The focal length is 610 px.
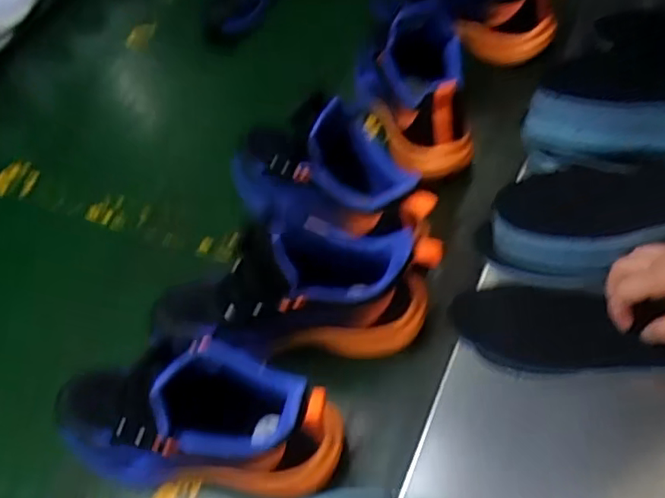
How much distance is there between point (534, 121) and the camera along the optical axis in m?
0.587

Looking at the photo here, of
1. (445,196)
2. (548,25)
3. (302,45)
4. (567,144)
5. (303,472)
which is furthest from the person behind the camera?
(302,45)

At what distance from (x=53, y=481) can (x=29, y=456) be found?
4.1 cm

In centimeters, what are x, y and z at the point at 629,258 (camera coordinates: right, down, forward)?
(23.8, 0.8, 49.4)

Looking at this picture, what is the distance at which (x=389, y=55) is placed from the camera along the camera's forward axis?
2.174 feet

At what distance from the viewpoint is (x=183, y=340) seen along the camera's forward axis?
20.97 inches

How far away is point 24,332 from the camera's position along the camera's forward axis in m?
0.603

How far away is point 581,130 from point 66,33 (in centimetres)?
92.3

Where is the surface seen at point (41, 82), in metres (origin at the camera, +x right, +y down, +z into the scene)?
(-0.539, -0.307, 1.124)

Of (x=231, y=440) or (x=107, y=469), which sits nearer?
(x=231, y=440)

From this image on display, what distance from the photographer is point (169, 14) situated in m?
1.093

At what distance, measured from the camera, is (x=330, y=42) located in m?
1.063

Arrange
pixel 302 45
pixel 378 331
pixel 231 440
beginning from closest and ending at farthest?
pixel 231 440
pixel 378 331
pixel 302 45

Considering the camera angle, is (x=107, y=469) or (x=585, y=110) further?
(x=585, y=110)

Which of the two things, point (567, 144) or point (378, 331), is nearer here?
point (378, 331)

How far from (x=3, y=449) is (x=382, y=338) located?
36.8 cm

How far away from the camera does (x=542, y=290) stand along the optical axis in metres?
0.540

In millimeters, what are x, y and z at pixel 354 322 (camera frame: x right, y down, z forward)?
(19, 64, 519)

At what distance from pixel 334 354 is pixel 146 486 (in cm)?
19.7

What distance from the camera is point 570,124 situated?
56.4 cm

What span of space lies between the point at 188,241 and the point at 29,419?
25.0 cm

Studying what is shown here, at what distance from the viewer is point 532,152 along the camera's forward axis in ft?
2.102

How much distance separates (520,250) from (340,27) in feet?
2.100
